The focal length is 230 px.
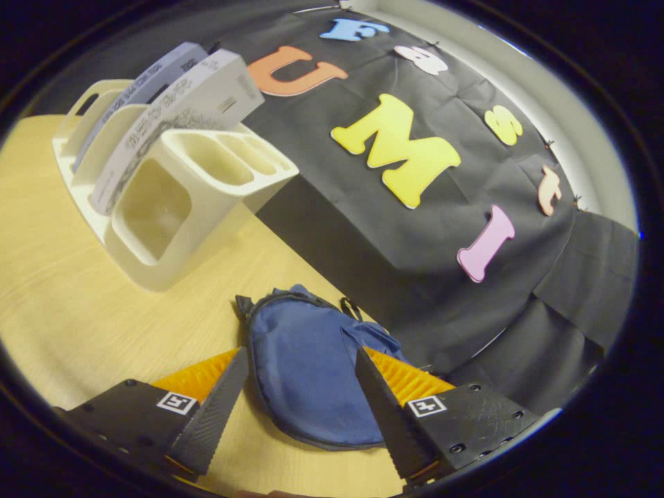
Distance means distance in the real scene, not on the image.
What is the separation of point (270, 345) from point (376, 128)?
73.0cm

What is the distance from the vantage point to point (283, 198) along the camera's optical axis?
2.090 feet

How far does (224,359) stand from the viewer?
0.361ft

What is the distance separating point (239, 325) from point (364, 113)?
0.754 m

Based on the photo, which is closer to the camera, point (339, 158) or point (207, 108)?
point (207, 108)

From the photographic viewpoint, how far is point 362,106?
59.6 centimetres

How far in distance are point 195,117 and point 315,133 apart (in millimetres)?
506

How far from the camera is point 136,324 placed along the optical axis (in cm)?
13.5

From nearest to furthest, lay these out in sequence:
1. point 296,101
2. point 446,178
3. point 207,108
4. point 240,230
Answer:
point 207,108
point 240,230
point 296,101
point 446,178

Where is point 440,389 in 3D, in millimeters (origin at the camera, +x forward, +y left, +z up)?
(79, -57, -77)

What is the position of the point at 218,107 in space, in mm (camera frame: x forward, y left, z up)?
(188, 128, 197)

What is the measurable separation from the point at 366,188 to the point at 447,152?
364 millimetres

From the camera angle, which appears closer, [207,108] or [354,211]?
[207,108]

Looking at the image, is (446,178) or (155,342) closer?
(155,342)

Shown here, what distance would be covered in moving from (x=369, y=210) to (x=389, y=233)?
103 mm

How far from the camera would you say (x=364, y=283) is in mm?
704

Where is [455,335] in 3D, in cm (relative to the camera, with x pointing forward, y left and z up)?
(74.8, -52.2, -39.2)

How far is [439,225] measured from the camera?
684 millimetres

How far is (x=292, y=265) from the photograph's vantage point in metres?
0.567

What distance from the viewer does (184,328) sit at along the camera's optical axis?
178mm

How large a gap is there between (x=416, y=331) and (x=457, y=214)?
504mm

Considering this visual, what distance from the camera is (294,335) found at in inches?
10.00

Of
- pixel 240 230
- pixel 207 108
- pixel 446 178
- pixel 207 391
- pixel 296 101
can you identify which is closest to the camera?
pixel 207 391
